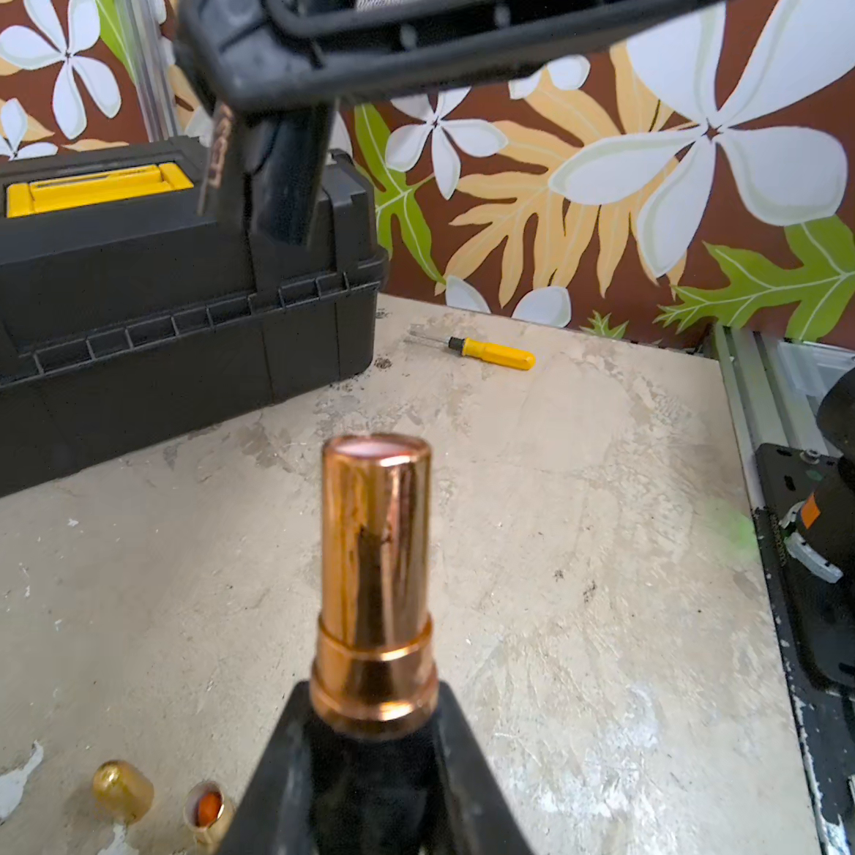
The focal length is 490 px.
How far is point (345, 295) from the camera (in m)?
0.417
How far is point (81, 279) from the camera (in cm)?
32.5
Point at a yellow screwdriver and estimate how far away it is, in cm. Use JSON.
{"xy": [500, 355], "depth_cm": 51.1}
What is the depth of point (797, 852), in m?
0.233
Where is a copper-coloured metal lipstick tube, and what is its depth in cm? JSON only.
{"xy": [373, 666], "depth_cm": 6.9}
